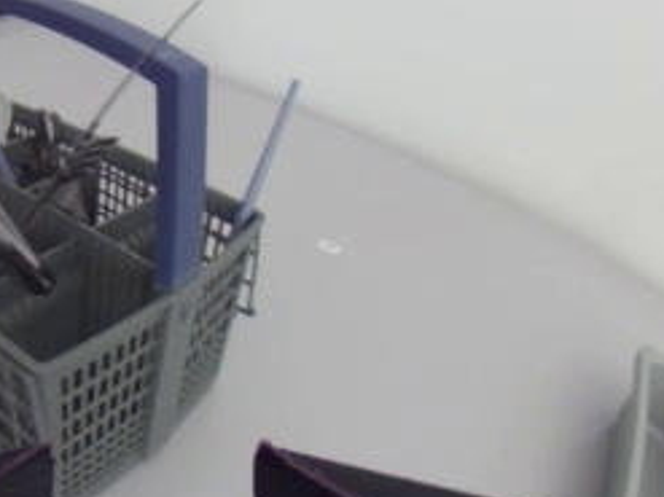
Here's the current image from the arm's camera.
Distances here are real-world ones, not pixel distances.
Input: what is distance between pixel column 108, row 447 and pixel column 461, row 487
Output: ~8.3 in.
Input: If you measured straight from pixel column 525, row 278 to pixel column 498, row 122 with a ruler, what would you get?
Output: ~8.3 in.
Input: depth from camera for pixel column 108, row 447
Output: ~10.0 in.
